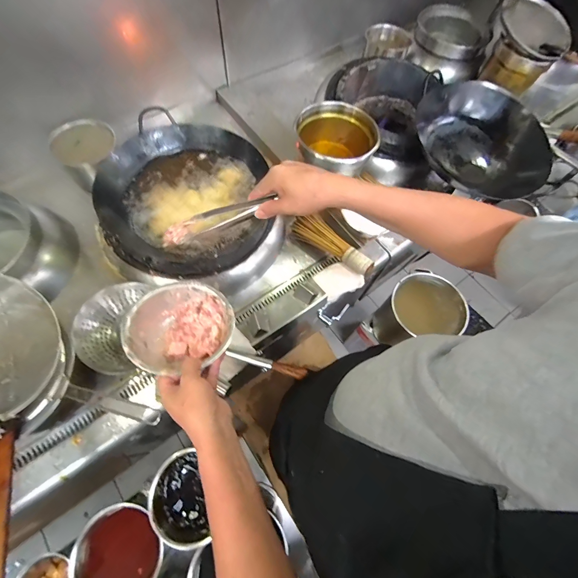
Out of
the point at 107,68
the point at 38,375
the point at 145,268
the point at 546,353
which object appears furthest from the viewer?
the point at 107,68

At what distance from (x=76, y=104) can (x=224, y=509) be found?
132.8 centimetres

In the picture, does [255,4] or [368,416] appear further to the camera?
[255,4]

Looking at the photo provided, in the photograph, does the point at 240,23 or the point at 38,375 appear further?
the point at 240,23

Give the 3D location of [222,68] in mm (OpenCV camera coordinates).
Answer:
(-242, -797, 1074)

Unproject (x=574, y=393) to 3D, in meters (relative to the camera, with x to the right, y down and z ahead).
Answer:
(0.171, 0.063, 0.178)

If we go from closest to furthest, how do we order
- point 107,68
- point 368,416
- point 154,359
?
1. point 368,416
2. point 154,359
3. point 107,68

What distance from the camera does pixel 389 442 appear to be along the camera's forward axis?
0.256 meters

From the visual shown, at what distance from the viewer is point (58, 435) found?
0.680m

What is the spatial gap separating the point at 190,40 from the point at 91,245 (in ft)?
2.503

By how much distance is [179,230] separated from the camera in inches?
20.73

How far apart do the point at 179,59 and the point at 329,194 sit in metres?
1.043

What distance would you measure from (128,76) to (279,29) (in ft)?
2.021

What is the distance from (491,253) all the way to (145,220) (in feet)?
2.412

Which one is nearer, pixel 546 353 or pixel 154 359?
pixel 546 353

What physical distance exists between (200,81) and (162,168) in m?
0.531

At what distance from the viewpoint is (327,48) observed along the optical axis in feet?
4.125

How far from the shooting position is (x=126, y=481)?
1.258 metres

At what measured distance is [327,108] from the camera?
850 mm

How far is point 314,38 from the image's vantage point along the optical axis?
121.9 cm

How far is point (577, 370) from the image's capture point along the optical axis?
18.8 centimetres

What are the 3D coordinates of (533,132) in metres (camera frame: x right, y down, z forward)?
(0.724, -0.464, 0.879)

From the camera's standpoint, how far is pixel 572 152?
1.032m
